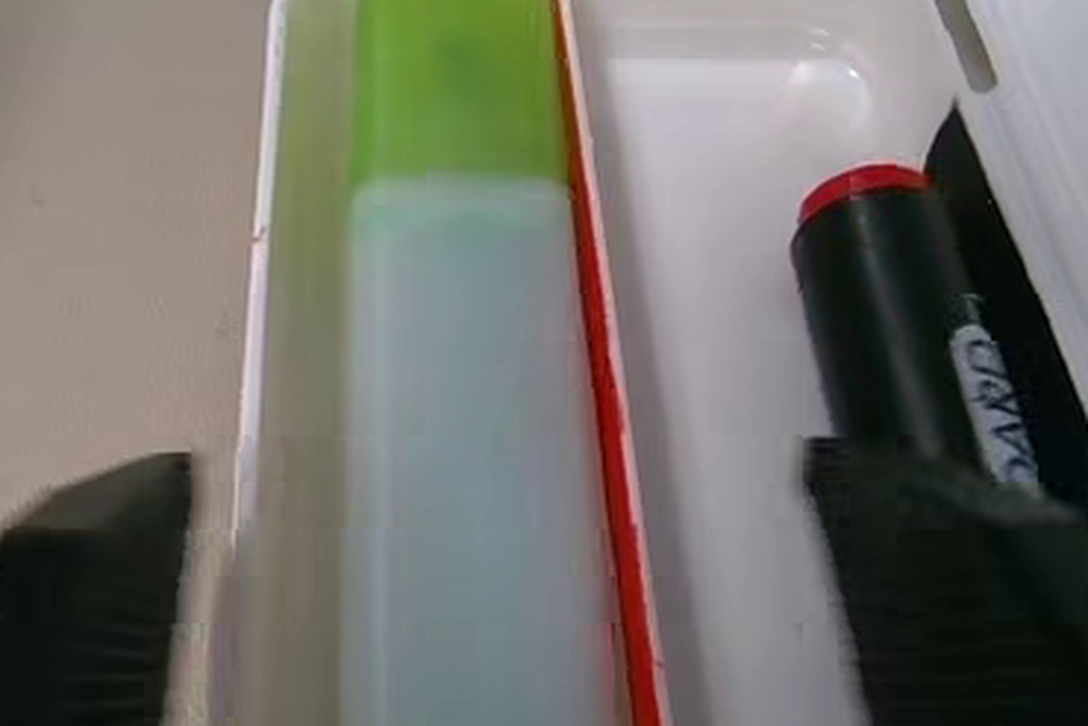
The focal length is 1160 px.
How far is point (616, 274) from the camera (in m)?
0.156
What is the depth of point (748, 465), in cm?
14.3
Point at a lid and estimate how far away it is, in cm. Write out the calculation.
Pixel: (457, 51)
Opposite edges: (357, 81), (554, 75)
Size in pixels = sqrt((554 - 357)^2 + (81 - 75)^2) = 197 px
Physical size: about 2.5 cm
Depth = focal length * physical size / size in pixels = 1160 * 2.5 / 197 = 14.7 cm
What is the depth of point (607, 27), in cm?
17.2
